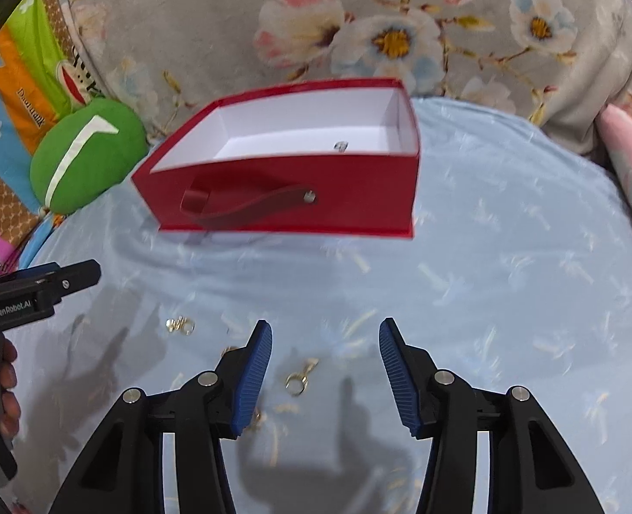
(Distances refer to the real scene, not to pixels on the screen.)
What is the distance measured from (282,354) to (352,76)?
0.506 metres

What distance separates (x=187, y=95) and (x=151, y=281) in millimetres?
470

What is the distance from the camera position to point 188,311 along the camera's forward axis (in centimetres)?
22.6

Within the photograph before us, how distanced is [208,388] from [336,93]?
0.428 m

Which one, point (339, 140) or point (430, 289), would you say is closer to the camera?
point (430, 289)

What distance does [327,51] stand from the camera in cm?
39.7

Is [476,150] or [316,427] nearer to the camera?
[316,427]

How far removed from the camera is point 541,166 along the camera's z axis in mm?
322

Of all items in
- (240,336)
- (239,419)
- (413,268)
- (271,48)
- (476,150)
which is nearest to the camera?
(239,419)

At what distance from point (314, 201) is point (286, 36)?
38.0 cm

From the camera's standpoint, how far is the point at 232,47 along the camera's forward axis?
39.1cm

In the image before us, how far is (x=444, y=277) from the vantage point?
218 millimetres

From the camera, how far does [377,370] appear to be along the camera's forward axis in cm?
17.2

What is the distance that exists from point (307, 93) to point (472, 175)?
0.284 m

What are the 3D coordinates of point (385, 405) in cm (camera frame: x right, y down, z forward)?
(4.5, 9.7, 15.3)

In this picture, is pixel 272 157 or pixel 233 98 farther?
pixel 233 98

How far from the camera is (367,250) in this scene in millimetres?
252

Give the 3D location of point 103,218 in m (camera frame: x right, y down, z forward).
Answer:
(-0.413, -0.076, 0.398)

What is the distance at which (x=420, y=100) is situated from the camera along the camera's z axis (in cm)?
45.0

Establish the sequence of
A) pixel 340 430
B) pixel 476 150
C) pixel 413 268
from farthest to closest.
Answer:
pixel 476 150 > pixel 413 268 > pixel 340 430

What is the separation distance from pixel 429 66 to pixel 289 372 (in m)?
0.546

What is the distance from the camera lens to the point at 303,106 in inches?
15.72

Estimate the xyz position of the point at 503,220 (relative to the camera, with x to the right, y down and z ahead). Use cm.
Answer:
(21.9, -4.4, 25.9)
